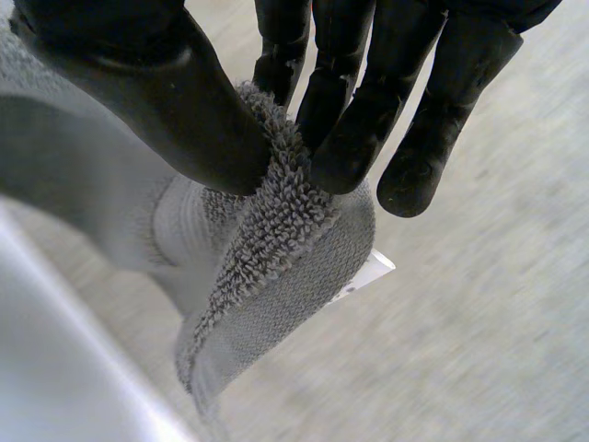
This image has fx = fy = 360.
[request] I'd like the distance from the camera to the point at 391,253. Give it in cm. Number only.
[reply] 55.4
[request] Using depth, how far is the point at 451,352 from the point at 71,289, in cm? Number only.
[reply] 60.3
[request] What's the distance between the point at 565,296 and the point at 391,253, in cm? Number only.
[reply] 25.4
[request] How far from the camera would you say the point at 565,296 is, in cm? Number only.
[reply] 52.0
